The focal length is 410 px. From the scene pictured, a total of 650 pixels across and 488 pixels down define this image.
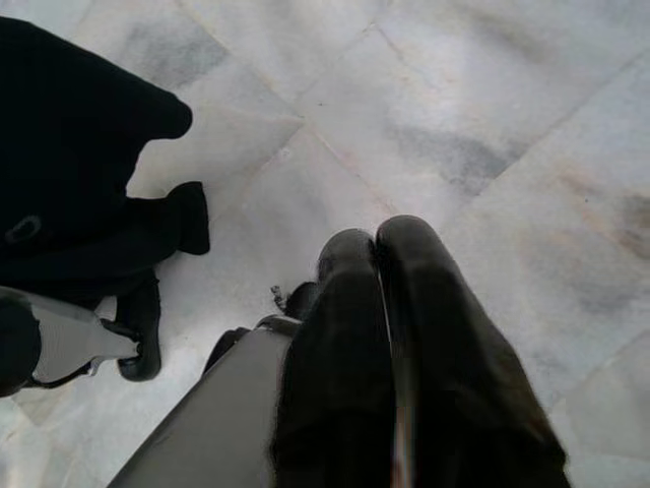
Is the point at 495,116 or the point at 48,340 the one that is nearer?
the point at 48,340

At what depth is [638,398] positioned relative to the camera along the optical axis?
1.946ft

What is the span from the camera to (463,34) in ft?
2.069

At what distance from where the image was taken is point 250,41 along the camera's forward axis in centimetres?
66.5

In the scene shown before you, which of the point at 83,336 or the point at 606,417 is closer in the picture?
the point at 83,336

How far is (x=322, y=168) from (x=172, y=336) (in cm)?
36.4

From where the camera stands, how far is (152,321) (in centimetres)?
63.9

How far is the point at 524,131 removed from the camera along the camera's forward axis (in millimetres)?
617

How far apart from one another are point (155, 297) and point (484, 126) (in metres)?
0.583

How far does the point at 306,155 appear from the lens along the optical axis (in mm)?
647

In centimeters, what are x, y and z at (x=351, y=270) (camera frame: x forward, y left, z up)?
(7.2, -0.5, -0.6)

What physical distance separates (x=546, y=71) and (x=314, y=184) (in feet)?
1.296

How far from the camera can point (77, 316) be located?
45.5 centimetres

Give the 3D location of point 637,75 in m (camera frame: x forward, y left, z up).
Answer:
(0.605, -0.465, 0.241)

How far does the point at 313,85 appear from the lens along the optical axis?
650mm

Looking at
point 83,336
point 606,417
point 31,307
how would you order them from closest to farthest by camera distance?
point 31,307, point 83,336, point 606,417

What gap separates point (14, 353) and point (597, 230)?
2.387 feet

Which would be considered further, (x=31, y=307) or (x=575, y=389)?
(x=575, y=389)

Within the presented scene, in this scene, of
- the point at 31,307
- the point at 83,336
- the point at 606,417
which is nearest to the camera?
the point at 31,307

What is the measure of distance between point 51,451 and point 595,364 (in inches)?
34.62

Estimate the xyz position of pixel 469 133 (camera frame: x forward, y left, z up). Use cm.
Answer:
(62.5, -22.1, 16.0)

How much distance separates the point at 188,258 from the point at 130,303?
10.9 cm

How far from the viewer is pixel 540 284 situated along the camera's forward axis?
1.999ft
